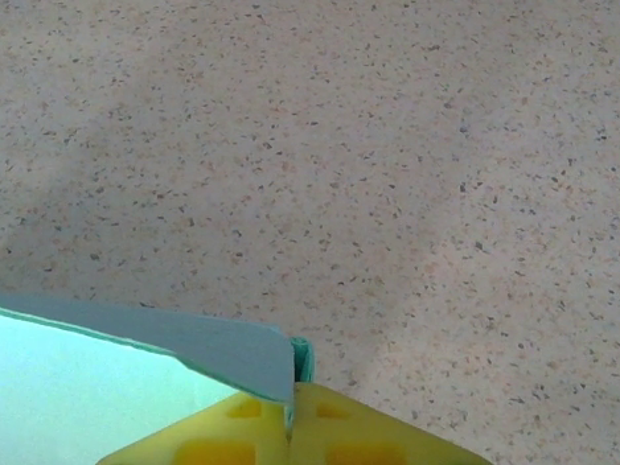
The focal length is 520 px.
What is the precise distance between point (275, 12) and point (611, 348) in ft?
0.814

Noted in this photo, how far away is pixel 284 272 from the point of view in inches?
8.95

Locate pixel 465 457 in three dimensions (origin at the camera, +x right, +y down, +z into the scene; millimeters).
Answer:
(20, 29, 68)

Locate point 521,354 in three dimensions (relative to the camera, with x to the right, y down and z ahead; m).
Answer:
(0.087, 0.050, 0.218)

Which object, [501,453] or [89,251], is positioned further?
[89,251]

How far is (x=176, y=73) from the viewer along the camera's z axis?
27.9 cm

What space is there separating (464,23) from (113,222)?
23.6cm

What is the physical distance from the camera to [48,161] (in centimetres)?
24.5

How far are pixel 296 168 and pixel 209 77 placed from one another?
7.6cm

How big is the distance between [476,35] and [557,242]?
13.9 cm

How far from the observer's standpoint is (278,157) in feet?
0.842

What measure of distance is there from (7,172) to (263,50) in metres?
0.150

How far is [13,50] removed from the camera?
27.8 cm

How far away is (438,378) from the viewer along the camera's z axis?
0.211 m

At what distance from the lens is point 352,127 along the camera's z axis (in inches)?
10.60

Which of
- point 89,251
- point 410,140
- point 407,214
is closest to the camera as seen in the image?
point 89,251

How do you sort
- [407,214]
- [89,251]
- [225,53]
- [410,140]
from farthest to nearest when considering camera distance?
[225,53] → [410,140] → [407,214] → [89,251]

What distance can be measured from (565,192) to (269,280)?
153 mm

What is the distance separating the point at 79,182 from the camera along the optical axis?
241 millimetres

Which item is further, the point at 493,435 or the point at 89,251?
the point at 89,251

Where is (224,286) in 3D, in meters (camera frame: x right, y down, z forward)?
(-0.037, 0.023, 0.222)

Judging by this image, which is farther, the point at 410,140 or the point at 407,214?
the point at 410,140

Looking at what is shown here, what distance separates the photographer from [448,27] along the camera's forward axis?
0.312 metres
